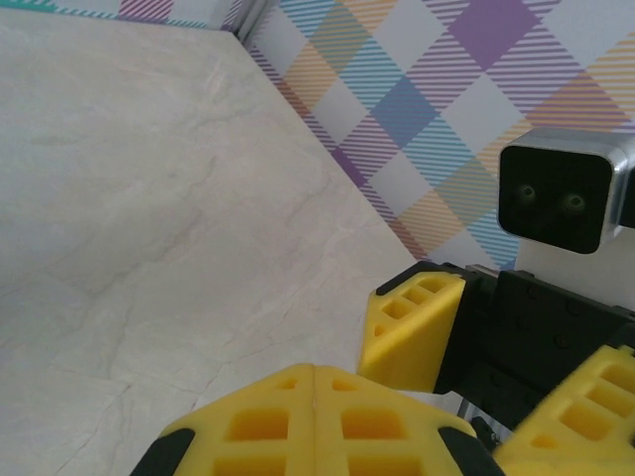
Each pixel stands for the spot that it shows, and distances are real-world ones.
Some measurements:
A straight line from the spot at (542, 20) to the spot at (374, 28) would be 24.6 centimeters long.
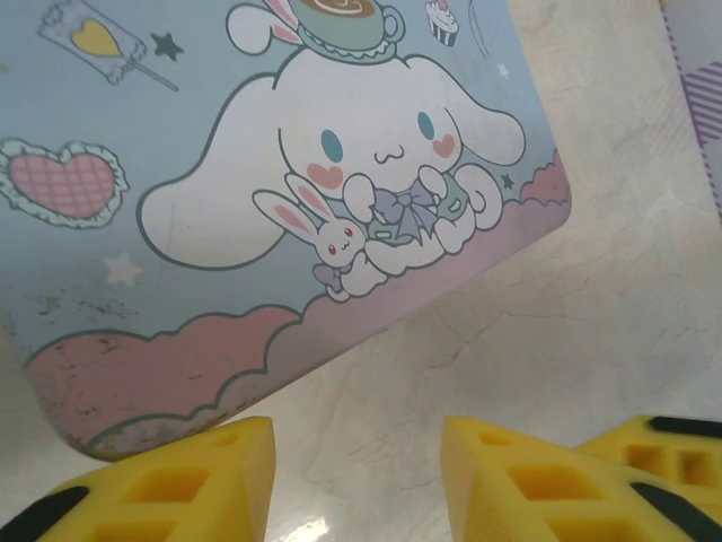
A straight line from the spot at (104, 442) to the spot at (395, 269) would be 7.2 centimeters long.
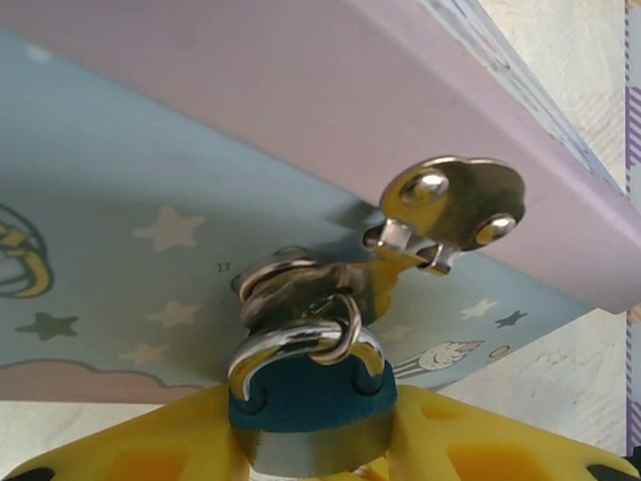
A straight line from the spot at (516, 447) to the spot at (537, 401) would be 34.6 centimeters long.
